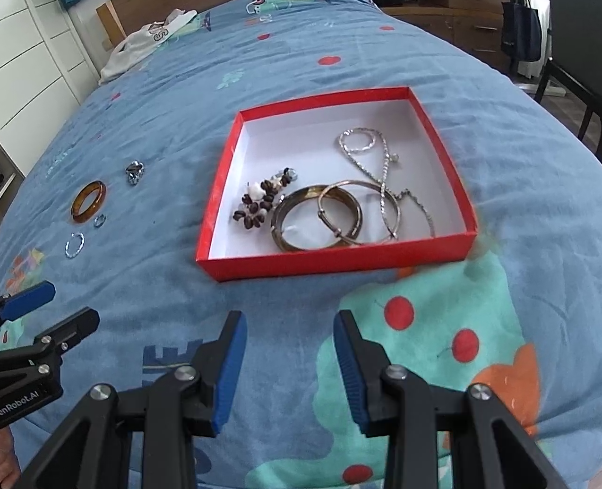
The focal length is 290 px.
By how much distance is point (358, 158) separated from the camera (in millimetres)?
280

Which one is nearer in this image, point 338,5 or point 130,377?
point 130,377

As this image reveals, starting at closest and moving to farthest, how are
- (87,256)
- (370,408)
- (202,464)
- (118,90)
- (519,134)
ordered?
(370,408)
(202,464)
(519,134)
(87,256)
(118,90)

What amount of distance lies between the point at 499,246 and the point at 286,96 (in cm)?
34.9

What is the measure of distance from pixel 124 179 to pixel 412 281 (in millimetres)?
406

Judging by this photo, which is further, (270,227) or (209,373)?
(270,227)

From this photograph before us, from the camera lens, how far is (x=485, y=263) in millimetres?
182

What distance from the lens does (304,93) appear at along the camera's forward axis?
0.388m

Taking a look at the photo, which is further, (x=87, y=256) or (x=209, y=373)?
(x=87, y=256)

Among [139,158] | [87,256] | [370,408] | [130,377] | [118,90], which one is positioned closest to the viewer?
[370,408]

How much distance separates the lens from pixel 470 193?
0.719 feet

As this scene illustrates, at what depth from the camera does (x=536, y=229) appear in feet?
0.597

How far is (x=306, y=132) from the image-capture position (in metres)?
0.320

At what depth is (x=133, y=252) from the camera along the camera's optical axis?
0.899 feet

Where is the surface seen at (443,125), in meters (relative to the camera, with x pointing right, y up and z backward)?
(0.158, 0.130, -0.273)

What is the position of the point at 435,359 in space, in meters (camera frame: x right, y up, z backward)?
(0.085, -0.073, -0.159)

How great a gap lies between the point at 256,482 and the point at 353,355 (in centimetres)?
14.5

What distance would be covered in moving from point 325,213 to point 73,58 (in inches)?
85.08

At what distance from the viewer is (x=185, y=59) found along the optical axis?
2.470ft

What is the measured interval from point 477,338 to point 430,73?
0.383m

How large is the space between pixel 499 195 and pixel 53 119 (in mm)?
1919

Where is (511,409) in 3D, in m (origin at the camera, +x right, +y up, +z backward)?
(0.135, -0.104, -0.125)

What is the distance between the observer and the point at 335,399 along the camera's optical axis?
16.2cm
